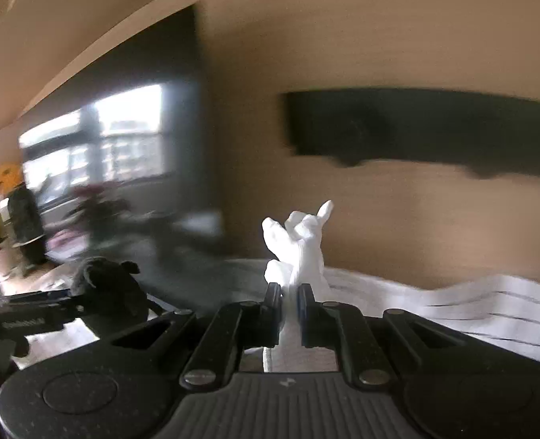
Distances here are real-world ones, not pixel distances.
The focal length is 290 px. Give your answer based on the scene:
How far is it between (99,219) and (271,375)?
55.5 centimetres

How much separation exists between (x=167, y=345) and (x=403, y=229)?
35.3 centimetres

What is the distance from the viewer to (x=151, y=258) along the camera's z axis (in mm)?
449

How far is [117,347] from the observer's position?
6.3 cm

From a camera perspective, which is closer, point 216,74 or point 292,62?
point 292,62

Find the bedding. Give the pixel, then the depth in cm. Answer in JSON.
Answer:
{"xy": [482, 310], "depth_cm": 32.1}

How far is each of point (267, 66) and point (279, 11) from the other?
0.079m

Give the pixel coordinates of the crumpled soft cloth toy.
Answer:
(299, 242)

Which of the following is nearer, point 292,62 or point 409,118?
point 409,118

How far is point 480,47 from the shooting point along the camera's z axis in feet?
0.694

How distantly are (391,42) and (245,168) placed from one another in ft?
0.894

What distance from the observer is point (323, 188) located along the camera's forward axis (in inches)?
15.56

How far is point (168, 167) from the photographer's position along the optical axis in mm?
359

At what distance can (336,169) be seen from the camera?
14.70 inches

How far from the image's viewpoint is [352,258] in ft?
1.363

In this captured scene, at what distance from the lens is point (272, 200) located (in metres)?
0.444

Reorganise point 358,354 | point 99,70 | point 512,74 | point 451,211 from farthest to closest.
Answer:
point 99,70 → point 451,211 → point 512,74 → point 358,354

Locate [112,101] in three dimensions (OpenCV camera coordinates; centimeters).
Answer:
(-24.1, -17.8, 38.2)

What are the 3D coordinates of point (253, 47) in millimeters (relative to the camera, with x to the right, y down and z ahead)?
(-26, -232, 355)
